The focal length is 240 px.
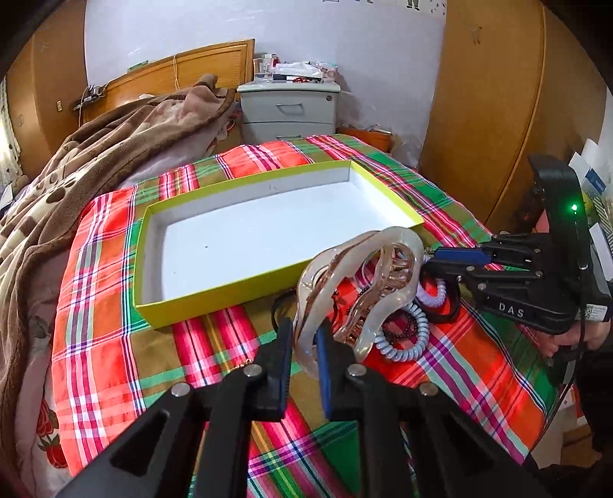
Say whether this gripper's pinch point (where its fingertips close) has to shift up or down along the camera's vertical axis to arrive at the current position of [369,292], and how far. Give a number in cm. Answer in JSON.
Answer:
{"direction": "up", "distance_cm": 1.8}

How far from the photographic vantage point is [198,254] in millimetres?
222

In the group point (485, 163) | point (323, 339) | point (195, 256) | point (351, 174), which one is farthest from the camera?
point (485, 163)

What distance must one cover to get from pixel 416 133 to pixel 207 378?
1.584 m

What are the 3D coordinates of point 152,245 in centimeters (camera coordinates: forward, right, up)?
(22.1, -16.7, 2.0)

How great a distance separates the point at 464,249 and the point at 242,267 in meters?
0.211

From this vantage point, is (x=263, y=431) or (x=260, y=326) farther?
(x=260, y=326)

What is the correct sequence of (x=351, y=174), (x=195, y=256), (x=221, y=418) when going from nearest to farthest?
(x=221, y=418), (x=195, y=256), (x=351, y=174)

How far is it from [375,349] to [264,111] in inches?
37.35

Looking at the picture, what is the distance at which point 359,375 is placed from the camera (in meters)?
0.073

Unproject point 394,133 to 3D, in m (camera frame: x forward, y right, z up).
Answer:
(1.206, 0.559, 0.794)

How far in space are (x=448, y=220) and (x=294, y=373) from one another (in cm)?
28.4

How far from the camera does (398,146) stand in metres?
1.116

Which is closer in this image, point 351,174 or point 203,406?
point 203,406

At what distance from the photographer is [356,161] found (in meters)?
0.379

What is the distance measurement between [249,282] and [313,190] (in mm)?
181

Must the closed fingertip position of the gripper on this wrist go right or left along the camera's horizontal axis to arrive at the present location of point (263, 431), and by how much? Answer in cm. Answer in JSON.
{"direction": "left", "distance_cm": 2.6}

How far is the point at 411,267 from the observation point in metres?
0.128

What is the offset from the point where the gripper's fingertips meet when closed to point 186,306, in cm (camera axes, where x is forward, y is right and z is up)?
(3.1, -8.9, 0.2)

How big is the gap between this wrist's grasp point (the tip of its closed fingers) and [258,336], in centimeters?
6.0

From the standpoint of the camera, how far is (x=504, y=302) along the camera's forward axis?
0.360ft

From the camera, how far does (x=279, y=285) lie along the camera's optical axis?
19.2 centimetres

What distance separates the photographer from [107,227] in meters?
0.247

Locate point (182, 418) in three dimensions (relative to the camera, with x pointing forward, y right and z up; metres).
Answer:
(0.050, -0.035, -0.045)

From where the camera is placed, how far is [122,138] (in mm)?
667

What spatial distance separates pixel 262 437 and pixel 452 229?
317mm

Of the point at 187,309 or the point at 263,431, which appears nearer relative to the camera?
the point at 263,431
